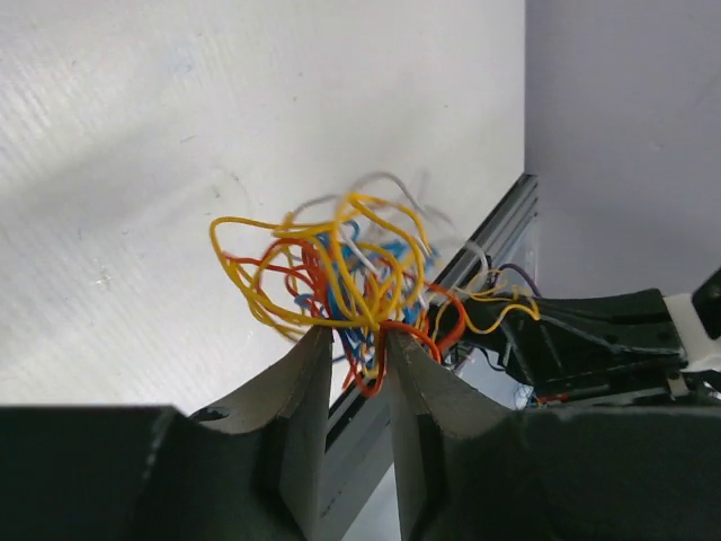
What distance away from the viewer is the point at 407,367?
9.9cm

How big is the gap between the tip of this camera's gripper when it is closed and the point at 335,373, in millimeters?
267

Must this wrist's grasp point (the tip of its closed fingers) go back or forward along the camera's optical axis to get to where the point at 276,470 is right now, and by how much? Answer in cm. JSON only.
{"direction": "back", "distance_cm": 8.8}

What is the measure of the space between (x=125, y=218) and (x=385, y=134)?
23.2 cm

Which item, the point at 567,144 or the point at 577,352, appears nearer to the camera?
the point at 577,352

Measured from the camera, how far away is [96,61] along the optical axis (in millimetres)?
198

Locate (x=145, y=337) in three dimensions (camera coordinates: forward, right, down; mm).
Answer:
(248, -123, 34)

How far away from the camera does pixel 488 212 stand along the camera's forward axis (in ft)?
2.00

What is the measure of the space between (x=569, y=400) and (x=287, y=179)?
0.26 m

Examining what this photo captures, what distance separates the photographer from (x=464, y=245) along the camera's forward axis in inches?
22.42

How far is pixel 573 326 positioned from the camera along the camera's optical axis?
301 mm

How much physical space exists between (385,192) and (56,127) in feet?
0.86

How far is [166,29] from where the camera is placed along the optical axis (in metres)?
0.22

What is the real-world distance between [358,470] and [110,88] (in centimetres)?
41.5

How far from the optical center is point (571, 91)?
2.065 feet

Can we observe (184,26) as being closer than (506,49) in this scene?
Yes

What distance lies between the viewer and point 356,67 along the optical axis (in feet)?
1.09

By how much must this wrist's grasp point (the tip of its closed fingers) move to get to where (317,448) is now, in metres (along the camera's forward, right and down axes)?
(-0.039, -0.010, 0.026)

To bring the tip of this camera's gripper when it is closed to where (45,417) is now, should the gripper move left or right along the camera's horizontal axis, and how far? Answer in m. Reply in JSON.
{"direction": "left", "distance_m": 0.022}

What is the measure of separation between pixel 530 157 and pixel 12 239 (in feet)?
2.32

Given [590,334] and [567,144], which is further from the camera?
[567,144]

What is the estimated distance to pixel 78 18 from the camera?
0.19 meters

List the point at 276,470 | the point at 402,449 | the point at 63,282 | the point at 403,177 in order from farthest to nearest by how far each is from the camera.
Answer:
1. the point at 403,177
2. the point at 63,282
3. the point at 402,449
4. the point at 276,470

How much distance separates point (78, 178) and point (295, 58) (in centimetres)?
15.6

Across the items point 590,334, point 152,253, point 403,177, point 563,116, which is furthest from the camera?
point 563,116

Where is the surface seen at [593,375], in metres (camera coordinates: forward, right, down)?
(0.311, 0.163, 0.070)

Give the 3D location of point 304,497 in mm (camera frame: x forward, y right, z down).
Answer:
(91, -12, 45)
